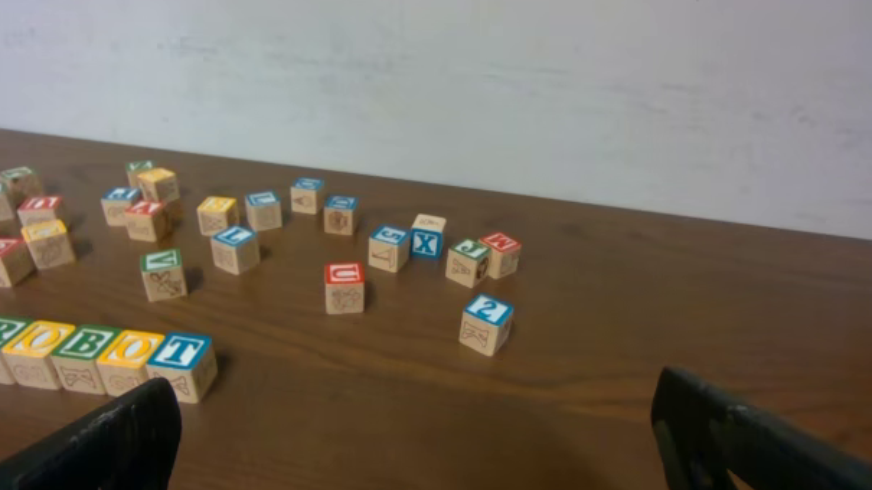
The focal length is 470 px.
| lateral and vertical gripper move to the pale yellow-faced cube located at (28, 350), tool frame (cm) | left by 24, then down by 11 |
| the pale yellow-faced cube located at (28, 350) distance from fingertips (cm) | 31 |
